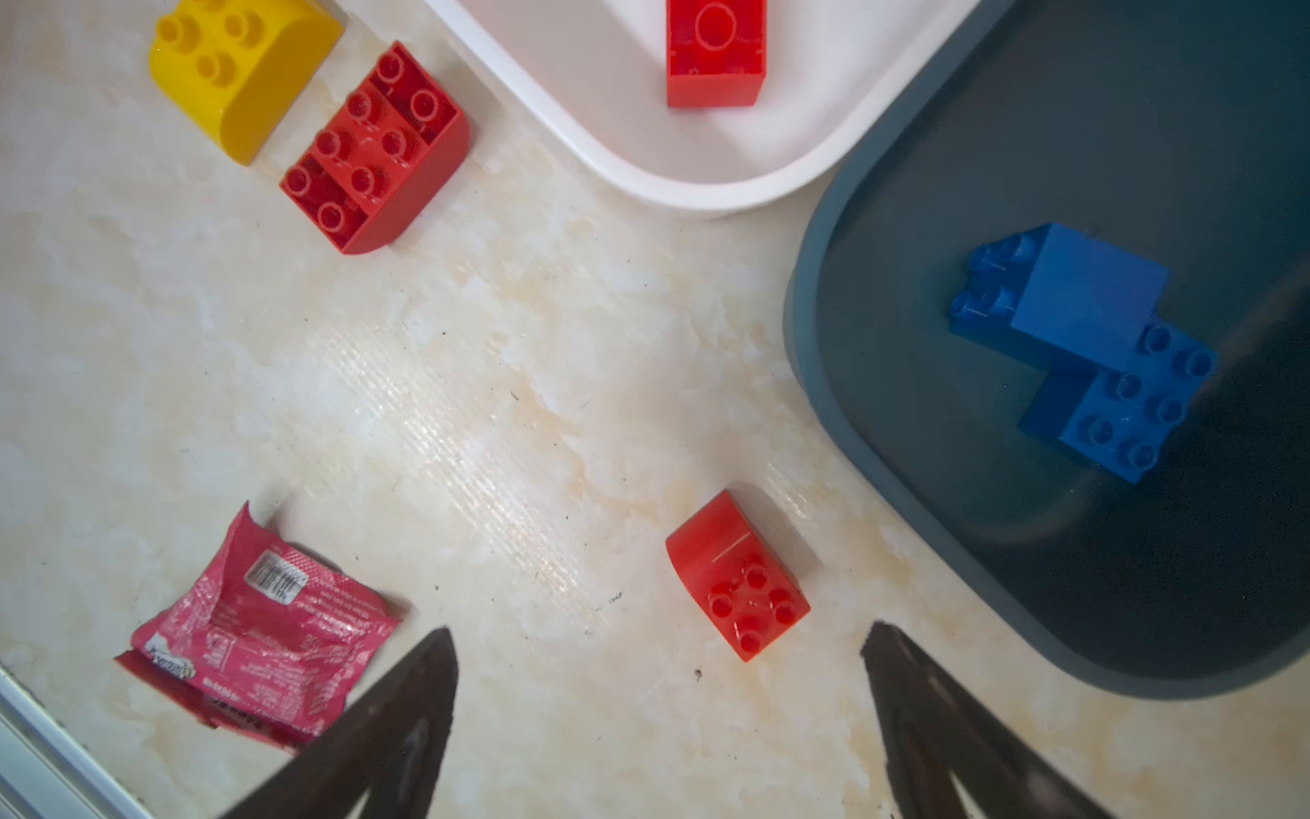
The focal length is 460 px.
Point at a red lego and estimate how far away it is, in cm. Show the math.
Pixel: (389, 149)
Opposite edges: (320, 229), (440, 87)
Size in the image = sqrt((440 - 320)^2 + (229 - 87)^2) = 186 px
Actual size: about 6.2 cm
Depth = focal length * actual size / size in the image = 460 * 6.2 / 186 = 15.3 cm
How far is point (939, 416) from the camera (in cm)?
17.5
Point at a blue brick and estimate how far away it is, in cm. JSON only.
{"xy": [1057, 299], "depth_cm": 14.0}
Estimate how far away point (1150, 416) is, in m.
0.15
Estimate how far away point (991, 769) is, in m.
0.06
